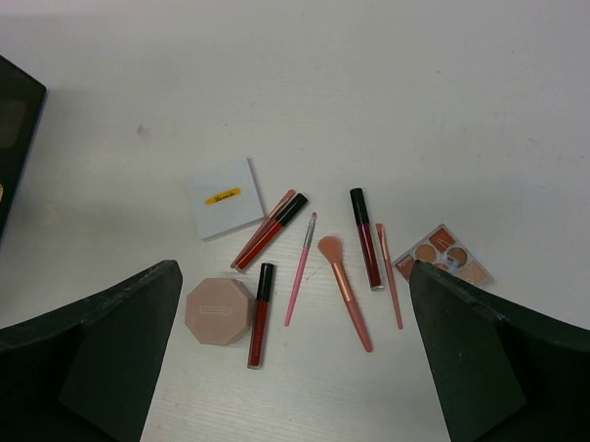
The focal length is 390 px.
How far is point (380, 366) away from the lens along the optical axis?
1.184ft

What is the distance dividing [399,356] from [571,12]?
408mm

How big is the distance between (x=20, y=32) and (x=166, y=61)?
24.8cm

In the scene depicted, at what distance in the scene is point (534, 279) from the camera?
35.4 cm

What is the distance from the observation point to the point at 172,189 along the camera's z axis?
440 millimetres

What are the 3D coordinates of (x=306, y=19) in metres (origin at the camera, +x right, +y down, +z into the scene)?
(0.014, -0.246, 0.461)

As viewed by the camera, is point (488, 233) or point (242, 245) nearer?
point (488, 233)

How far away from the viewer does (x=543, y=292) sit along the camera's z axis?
13.82 inches

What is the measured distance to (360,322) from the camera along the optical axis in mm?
369

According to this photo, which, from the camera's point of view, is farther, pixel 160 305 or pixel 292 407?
pixel 292 407

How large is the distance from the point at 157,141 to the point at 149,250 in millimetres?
131

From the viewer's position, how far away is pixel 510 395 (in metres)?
0.079

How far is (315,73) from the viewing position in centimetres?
44.2

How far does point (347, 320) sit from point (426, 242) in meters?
0.108

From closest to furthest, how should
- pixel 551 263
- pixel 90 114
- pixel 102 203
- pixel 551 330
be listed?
pixel 551 330
pixel 551 263
pixel 102 203
pixel 90 114

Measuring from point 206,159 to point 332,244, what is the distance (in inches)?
6.94

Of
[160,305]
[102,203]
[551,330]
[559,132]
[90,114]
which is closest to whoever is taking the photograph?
[551,330]

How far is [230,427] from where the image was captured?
1.219 ft

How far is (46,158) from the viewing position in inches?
18.93

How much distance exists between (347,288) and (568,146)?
0.851ft

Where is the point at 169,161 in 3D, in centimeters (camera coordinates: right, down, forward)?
(-14.7, -7.0, 44.9)

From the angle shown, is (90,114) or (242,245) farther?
(90,114)

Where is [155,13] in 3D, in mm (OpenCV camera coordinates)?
(-186, -277, 503)
